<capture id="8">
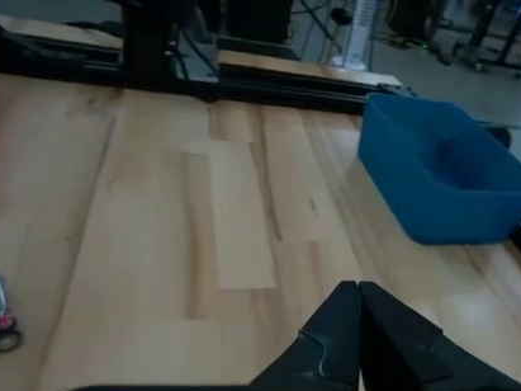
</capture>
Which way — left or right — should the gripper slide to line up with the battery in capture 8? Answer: left
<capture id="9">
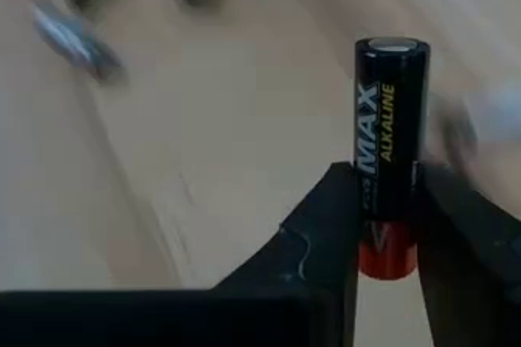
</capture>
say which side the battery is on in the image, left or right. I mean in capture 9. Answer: right
